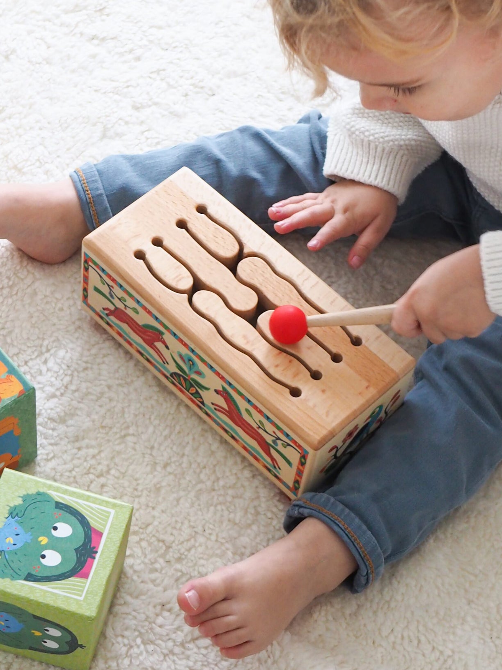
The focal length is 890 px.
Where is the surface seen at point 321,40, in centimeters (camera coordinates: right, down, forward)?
(5, -21, 64)

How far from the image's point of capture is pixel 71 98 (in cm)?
105

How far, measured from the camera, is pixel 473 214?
0.93 m

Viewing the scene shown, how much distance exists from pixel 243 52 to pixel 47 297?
418mm

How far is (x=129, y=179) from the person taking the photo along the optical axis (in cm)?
91

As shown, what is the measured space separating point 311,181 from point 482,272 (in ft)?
0.88

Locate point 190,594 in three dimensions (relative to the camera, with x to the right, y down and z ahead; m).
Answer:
(-0.05, 0.21, 0.72)

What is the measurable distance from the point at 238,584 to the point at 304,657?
9 centimetres

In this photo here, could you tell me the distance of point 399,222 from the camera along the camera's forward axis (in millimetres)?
967

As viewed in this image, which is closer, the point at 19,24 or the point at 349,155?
the point at 349,155

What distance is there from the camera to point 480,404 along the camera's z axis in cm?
82

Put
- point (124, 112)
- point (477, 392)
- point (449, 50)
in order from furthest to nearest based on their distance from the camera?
point (124, 112) → point (477, 392) → point (449, 50)

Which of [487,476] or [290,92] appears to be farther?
[290,92]

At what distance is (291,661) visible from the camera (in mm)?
752

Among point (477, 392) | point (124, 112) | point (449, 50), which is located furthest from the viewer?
point (124, 112)

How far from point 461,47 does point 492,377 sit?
0.31 metres

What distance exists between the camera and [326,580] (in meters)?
0.76

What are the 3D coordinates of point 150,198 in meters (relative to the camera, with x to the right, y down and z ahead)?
(-0.10, -0.13, 0.85)

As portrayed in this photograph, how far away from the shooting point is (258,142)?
3.11ft

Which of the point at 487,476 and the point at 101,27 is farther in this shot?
the point at 101,27

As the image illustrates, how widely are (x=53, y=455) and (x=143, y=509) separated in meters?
0.10

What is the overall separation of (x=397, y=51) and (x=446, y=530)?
444mm

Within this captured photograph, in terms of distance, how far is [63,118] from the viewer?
104 cm
